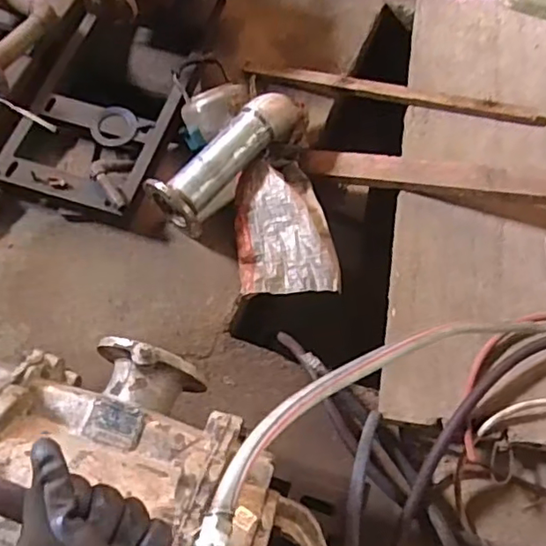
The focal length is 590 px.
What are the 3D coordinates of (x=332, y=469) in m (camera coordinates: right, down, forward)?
(0.131, 0.432, 1.281)

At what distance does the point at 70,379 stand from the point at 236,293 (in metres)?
0.535

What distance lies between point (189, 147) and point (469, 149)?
803 mm

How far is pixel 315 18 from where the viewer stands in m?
1.870

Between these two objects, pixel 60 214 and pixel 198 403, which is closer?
pixel 198 403

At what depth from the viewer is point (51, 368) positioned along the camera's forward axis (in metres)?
0.972

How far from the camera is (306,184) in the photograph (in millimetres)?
1677

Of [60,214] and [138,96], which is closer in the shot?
[60,214]

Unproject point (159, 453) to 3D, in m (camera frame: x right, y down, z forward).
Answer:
(-0.173, 0.276, 0.896)

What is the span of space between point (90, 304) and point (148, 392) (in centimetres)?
61.7

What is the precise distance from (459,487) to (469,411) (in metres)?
0.175

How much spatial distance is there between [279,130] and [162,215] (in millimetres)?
398

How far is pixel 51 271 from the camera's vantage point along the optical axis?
1576 mm

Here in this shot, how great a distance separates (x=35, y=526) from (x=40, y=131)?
1.485 m

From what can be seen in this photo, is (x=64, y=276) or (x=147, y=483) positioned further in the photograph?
(x=64, y=276)

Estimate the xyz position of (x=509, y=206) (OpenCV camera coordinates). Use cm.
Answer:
(61.1, -17.2, 150.6)

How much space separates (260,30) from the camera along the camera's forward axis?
1.915 metres

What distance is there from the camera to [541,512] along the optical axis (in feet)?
4.392

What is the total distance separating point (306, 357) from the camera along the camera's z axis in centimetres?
141.4

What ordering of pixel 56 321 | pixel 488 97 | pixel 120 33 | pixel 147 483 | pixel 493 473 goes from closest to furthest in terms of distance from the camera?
1. pixel 147 483
2. pixel 493 473
3. pixel 56 321
4. pixel 488 97
5. pixel 120 33

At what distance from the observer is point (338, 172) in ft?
5.474

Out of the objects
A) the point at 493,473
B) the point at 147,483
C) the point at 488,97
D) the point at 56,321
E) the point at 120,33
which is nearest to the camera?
the point at 147,483

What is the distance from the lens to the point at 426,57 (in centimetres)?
181.4
